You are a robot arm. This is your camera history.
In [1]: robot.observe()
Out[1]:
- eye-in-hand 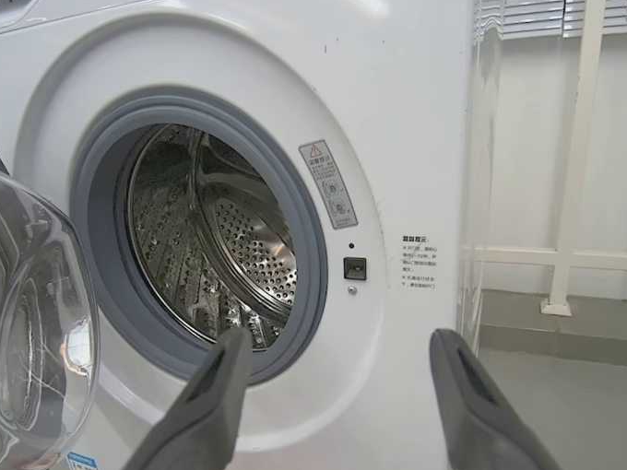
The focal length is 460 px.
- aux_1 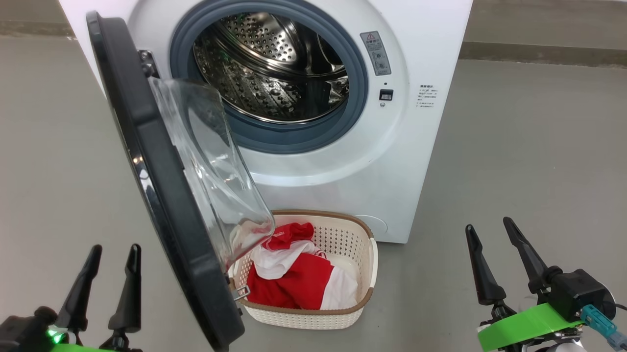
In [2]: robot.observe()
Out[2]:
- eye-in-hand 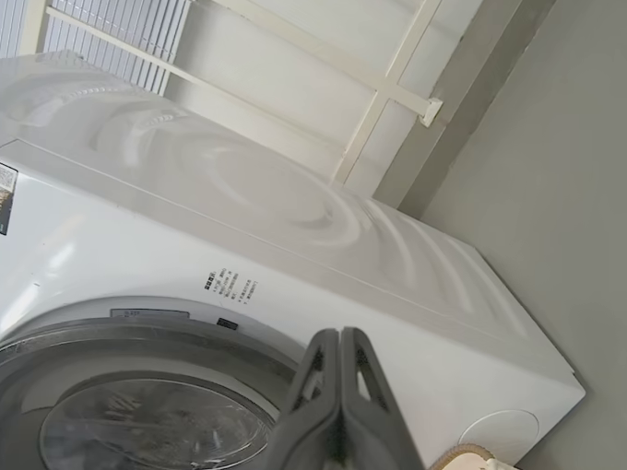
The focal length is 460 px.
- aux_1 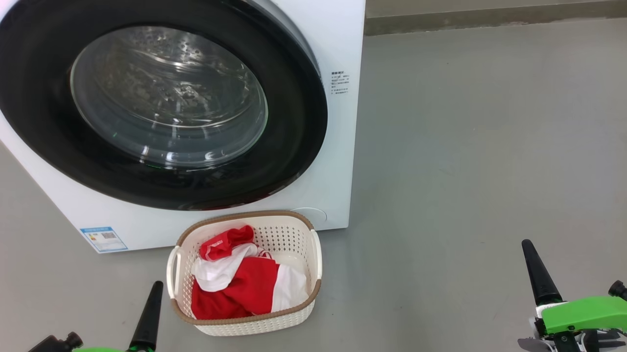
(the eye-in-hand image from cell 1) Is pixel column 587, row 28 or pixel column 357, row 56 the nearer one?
pixel column 357, row 56
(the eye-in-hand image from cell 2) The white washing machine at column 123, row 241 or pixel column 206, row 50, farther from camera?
pixel column 206, row 50
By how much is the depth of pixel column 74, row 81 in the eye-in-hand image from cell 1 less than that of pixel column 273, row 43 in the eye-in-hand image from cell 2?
34.4 inches
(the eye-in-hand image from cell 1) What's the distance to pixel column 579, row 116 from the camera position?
43.8 inches
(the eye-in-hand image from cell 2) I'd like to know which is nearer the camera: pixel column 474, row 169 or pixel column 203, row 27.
pixel column 474, row 169
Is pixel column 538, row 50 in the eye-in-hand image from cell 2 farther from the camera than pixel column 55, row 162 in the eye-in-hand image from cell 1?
yes
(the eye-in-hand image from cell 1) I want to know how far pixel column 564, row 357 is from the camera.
44.2 inches
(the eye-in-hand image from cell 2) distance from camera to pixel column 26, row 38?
45.9 inches
